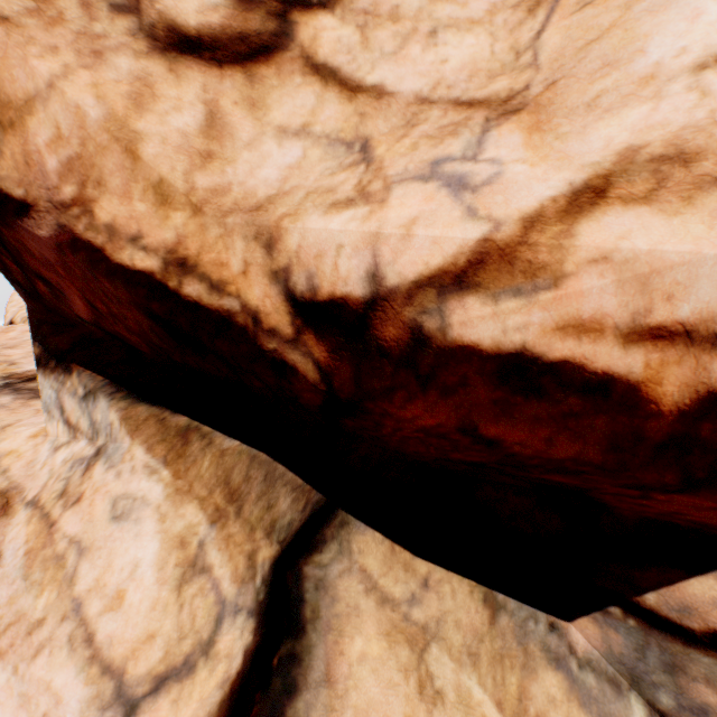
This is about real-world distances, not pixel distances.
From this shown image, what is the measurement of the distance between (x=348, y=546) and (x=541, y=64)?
17.3 ft

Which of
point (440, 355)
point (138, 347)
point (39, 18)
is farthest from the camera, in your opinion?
point (138, 347)

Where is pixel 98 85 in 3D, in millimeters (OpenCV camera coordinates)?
(-2120, -2220, 2918)

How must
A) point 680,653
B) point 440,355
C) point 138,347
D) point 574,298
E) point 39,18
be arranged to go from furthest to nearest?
point 138,347, point 680,653, point 39,18, point 440,355, point 574,298

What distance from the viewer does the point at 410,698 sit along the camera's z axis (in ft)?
10.8

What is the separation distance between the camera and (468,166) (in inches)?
107

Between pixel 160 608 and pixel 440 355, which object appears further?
pixel 160 608

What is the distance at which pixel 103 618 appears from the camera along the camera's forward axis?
297cm

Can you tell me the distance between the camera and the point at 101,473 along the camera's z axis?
383 cm

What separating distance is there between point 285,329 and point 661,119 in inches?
119

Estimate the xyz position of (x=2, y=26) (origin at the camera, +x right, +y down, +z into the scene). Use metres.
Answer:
(-2.74, -2.56, 2.76)

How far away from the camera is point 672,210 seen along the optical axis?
6.86ft

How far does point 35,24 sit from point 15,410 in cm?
449

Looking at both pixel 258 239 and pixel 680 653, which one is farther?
pixel 680 653

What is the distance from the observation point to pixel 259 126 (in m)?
3.25

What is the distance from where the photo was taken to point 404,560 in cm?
436

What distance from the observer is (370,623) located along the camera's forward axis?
12.2ft

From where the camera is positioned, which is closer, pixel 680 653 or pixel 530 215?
pixel 530 215

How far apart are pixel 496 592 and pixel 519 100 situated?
16.7ft

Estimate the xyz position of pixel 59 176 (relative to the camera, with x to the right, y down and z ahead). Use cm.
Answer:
(-253, -154, 304)

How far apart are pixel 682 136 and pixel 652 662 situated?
4512 millimetres

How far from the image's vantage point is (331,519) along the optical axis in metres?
4.34

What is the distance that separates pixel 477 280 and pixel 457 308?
0.74 ft
